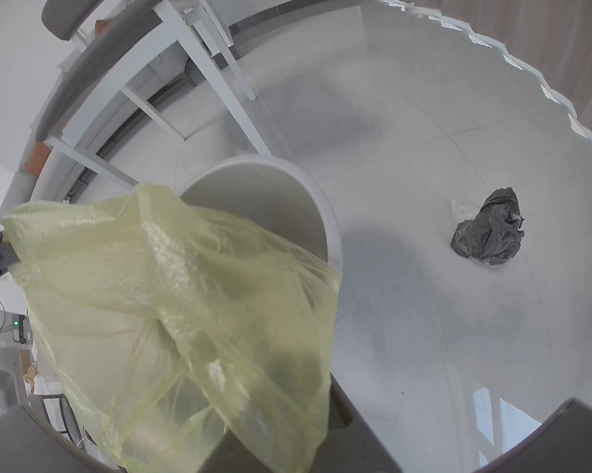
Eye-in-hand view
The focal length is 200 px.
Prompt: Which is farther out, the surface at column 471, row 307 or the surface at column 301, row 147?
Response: the surface at column 301, row 147

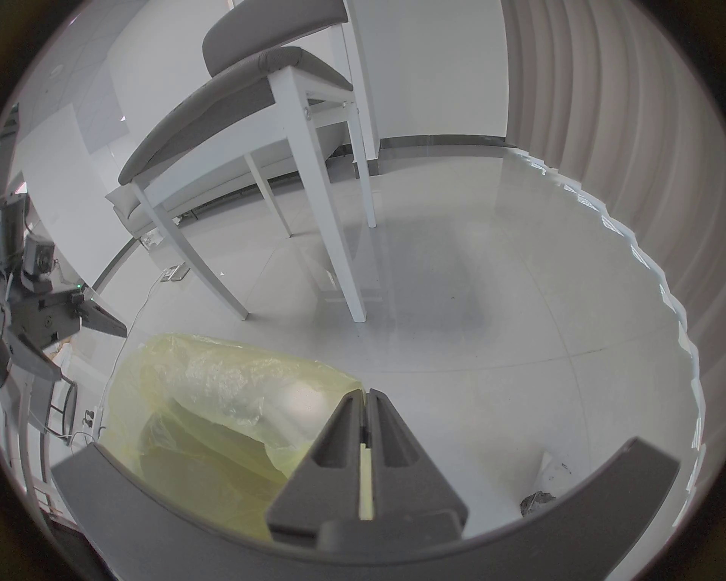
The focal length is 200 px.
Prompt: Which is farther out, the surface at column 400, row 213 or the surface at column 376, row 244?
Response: the surface at column 400, row 213

